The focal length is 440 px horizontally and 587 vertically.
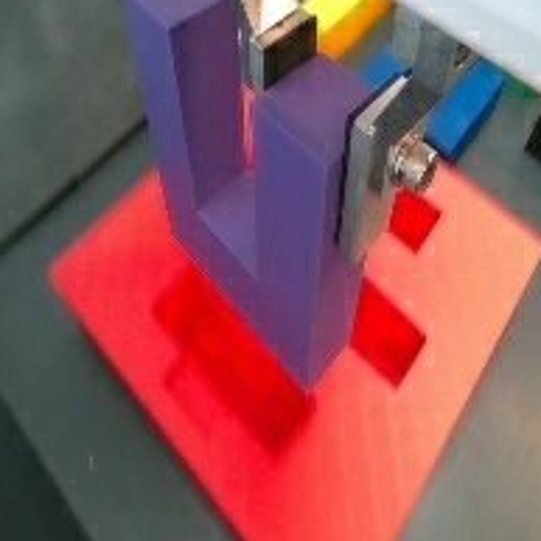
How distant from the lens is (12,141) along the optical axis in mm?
353

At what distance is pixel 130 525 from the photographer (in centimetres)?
26.6

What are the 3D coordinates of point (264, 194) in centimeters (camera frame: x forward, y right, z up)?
(14.0, -0.2, 1.8)

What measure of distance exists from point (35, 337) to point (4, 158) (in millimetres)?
112

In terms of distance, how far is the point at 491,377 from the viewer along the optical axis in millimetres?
300

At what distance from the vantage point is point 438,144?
1.167ft

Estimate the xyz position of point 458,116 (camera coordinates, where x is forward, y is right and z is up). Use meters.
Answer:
(0.367, 0.160, 0.099)

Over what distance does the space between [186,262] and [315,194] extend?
177 mm

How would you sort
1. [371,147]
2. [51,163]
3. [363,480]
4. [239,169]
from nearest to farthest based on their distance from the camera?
1. [371,147]
2. [239,169]
3. [363,480]
4. [51,163]

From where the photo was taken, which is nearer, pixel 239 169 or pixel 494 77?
pixel 239 169

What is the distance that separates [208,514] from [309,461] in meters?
0.079

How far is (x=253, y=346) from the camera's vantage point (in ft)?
0.853

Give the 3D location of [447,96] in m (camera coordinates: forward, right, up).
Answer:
(0.378, 0.155, 0.114)

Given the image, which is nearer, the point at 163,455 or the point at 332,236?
the point at 332,236

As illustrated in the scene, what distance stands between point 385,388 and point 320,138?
15.8 centimetres

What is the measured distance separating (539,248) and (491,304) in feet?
0.169

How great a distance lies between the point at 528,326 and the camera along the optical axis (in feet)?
1.034

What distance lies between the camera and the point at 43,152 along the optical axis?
14.35 inches

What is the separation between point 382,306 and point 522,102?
0.264m

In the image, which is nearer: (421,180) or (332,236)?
(421,180)

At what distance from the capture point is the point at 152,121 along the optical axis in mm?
186

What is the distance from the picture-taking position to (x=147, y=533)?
264 mm

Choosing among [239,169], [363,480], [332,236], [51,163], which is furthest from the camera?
[51,163]
